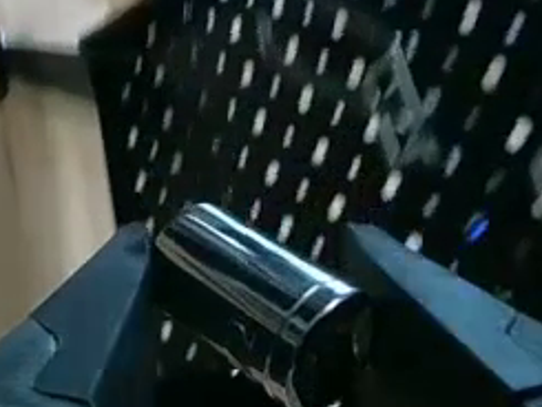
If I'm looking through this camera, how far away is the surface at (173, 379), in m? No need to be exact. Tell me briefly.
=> In this image, the depth of the surface at (173, 379) is roughly 0.32 m.
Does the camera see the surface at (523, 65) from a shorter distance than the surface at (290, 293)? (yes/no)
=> no
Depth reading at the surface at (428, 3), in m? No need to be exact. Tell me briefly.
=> The estimated depth of the surface at (428, 3) from the camera is 0.28 m.
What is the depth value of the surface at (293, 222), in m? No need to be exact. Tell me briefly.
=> The surface at (293, 222) lies at roughly 0.31 m from the camera.
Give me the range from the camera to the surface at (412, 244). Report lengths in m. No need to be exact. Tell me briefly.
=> The estimated depth of the surface at (412, 244) from the camera is 0.28 m.
